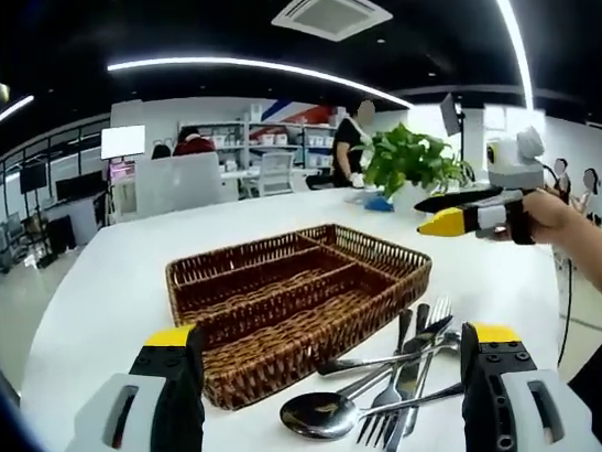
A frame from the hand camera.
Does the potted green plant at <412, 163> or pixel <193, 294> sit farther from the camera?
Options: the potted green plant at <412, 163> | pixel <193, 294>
the potted green plant at <412, 163>

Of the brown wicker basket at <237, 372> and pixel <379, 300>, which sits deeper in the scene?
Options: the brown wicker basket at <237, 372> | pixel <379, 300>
pixel <379, 300>

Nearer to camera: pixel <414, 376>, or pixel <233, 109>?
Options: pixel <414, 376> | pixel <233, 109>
pixel <414, 376>

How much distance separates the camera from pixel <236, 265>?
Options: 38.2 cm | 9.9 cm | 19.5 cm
38.2 cm

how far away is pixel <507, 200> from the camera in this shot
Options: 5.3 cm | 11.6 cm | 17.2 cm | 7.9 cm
17.2 cm

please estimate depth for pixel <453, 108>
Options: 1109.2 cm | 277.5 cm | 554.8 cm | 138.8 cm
138.8 cm

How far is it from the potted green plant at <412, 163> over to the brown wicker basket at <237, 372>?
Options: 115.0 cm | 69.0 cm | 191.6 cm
69.0 cm

